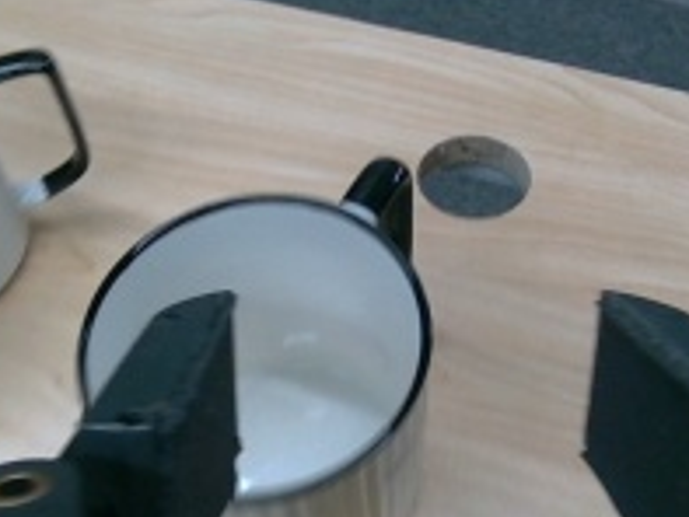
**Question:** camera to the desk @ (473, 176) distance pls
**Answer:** 34.3 centimetres

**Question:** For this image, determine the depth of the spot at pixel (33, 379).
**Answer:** 29.1 centimetres

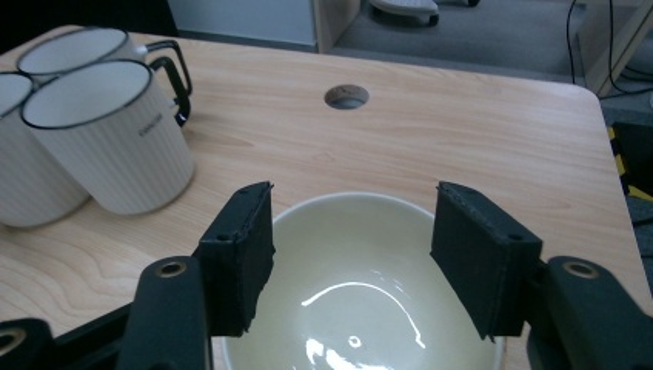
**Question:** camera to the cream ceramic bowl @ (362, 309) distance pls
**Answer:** 20.4 centimetres

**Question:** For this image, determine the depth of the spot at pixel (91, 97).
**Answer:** 26.4 centimetres

